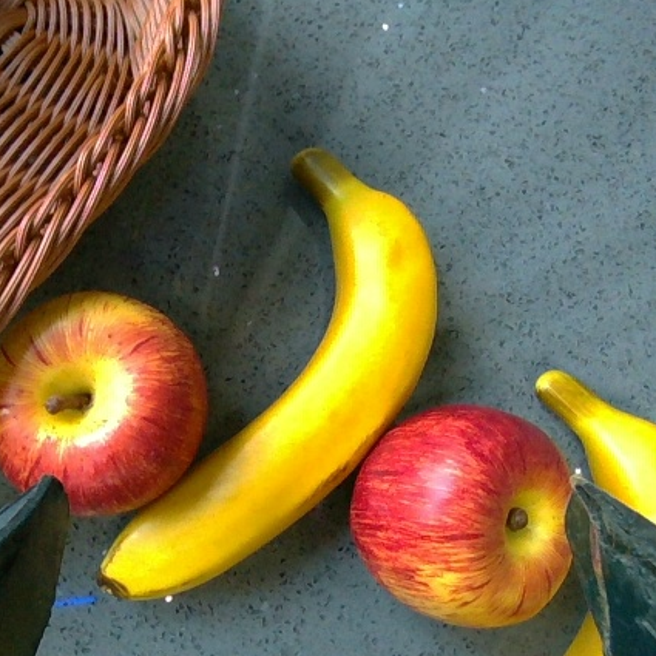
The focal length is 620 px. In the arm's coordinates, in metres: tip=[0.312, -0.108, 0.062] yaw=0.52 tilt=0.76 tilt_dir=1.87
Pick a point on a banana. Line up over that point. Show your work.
Banana: pixel (241, 496)
Going straight down, the gripper lands at: (209, 499)
Offset right in the picture ≈ 0.011 m
Offset up in the picture ≈ 0.001 m
Picture right, in the arm's axes = (cos(yaw), sin(yaw)) = (cos(0.52), sin(0.52)) = (0.868, 0.497)
Picture up, in the arm's axes = (-sin(yaw), cos(yaw)) = (-0.497, 0.868)
Move = offset right × picture right + offset up × picture up = 0.011 × (0.868, 0.497) + 0.001 × (-0.497, 0.868) = (0.009, 0.006) m
New position = tip + move = (0.312, -0.108) + (0.009, 0.006) = (0.321, -0.102) m
Length of the move = √(0.009² + 0.006²) = 0.011 m
Already lined up (within 0.02 m)? 0.011 < 0.02, so yes
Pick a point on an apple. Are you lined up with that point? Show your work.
Apple: pixel (463, 488)
Going straight down, the gripper lands at: (209, 499)
Offset right in the picture ≈ 0.071 m
Offset up in the picture ≈ 0.004 m
Picture right, in the arm's axes = (cos(yaw), sin(yaw)) = (cos(0.52), sin(0.52)) = (0.868, 0.497)
Picture up, in the arm's axes = (-sin(yaw), cos(yaw)) = (-0.497, 0.868)
Move = offset right × picture right + offset up × picture up = 0.071 × (0.868, 0.497) + 0.004 × (-0.497, 0.868) = (0.060, 0.039) m
New position = tip + move = (0.312, -0.108) + (0.060, 0.039) = (0.372, -0.069) m
Length of the move = √(0.060² + 0.039²) = 0.072 m
Lined up (within 0.02 m)? 0.072 ≥ 0.02, so no
